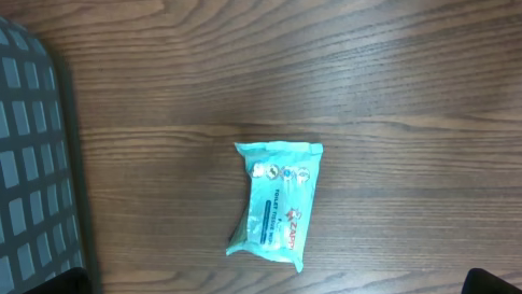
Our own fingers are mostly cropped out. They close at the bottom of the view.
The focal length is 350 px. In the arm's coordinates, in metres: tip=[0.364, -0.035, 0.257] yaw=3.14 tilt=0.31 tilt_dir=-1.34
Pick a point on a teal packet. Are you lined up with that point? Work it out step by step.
Teal packet: pixel (282, 163)
Where the gripper would land: (289, 159)
Gap right in the image: about -0.006 m
Gap up in the image: about -0.004 m
Image right, in the arm's axes = (cos(yaw), sin(yaw)) = (cos(3.14), sin(3.14)) = (-1.000, 0.002)
Image up, in the arm's axes = (-sin(yaw), cos(yaw)) = (-0.002, -1.000)
Move = gap right * image right + gap up * image up = -0.006 * (-1.000, 0.002) + (-0.004) * (-0.002, -1.000) = (0.006, 0.004) m
Target = tip + move = (0.364, -0.035) + (0.006, 0.004) = (0.370, -0.031) m
Distance to move = sqrt(0.006^2 + 0.004^2) = 0.007 m
Lined up (within 0.02 m)? 0.007 < 0.02, so yes
